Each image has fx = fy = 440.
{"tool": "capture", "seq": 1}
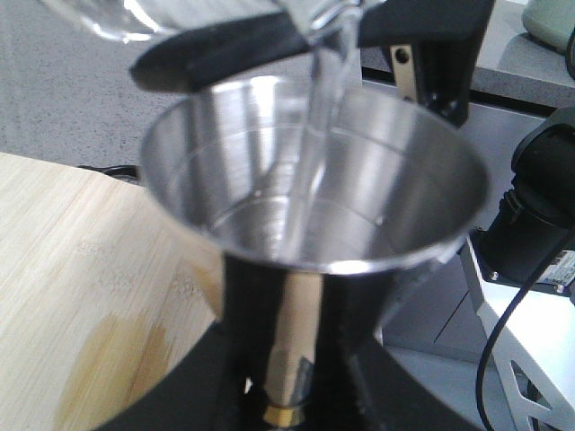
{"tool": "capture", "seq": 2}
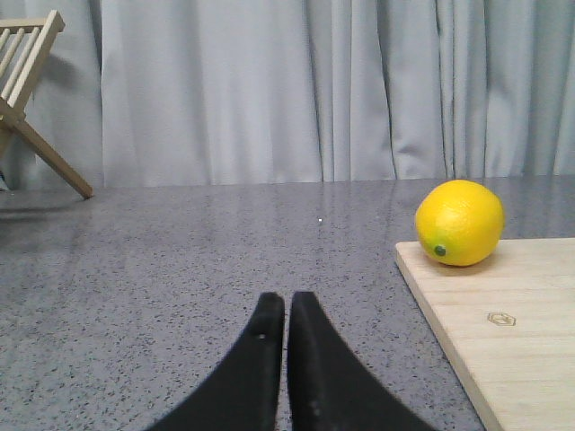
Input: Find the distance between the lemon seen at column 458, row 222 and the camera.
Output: 34.6 cm.
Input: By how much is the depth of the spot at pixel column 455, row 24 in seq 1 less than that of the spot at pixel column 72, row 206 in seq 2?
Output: 56.0 cm.
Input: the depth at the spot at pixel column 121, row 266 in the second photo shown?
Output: 44.8 cm.
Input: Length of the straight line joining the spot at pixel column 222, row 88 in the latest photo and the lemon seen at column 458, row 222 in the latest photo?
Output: 50.5 cm.
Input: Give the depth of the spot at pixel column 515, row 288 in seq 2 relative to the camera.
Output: 33.5 cm.
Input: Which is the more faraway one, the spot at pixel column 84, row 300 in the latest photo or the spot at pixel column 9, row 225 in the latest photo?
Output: The spot at pixel column 9, row 225 in the latest photo.
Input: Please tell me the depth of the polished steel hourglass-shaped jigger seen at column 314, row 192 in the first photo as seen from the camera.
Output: 12.0 cm.
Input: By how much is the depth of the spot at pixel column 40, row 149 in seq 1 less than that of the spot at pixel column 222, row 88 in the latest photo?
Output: 38.8 cm.
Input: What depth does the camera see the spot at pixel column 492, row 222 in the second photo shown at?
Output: 35.2 cm.
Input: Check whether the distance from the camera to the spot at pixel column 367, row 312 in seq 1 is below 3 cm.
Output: No.
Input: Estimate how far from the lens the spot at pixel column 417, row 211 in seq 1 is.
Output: 10.2 cm.
